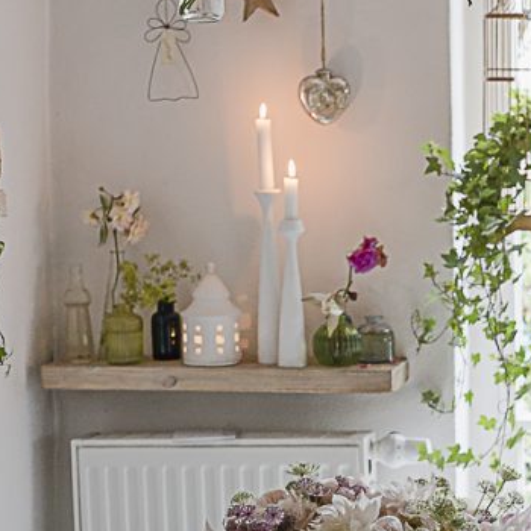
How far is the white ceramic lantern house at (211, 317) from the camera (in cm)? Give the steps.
Edges: (210, 267), (211, 367)
Real size ≈ 19.8 cm
Apparent size = sqrt((211 - 210)^2 + (367 - 267)^2) = 100 px
Focal length ≈ 1750 px
Depth = focal length * real size / apparent size = 1750 * 19.8 / 100 = 346.5 cm
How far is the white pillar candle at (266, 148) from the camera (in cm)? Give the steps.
Edges: (262, 103), (267, 193)
Real size ≈ 17.9 cm
Apparent size = sqrt((267 - 262)^2 + (193 - 103)^2) = 90 px
Depth = focal length * real size / apparent size = 1750 * 17.9 / 90 = 348.1 cm
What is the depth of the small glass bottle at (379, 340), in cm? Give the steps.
Edges: (376, 317), (376, 364)
Real size ≈ 9.4 cm
Apparent size = 364 - 317 = 47 px
Depth = focal length * real size / apparent size = 1750 * 9.4 / 47 = 350.0 cm
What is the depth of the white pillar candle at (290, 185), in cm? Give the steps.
Edges: (290, 159), (290, 218)
Real size ≈ 11.7 cm
Apparent size = 218 - 159 = 59 px
Depth = focal length * real size / apparent size = 1750 * 11.7 / 59 = 347.0 cm
